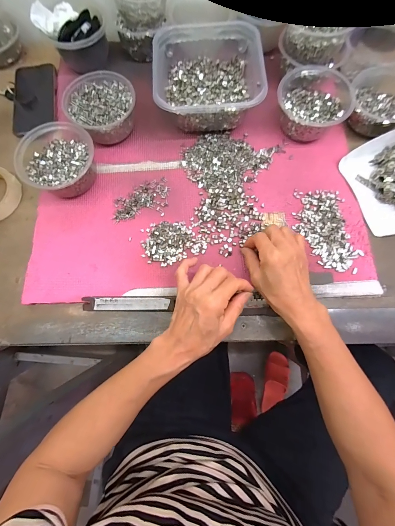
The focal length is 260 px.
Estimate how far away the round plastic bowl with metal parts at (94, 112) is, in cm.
43.8
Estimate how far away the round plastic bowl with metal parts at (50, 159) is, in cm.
41.0
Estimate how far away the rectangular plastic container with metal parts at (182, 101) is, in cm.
43.6
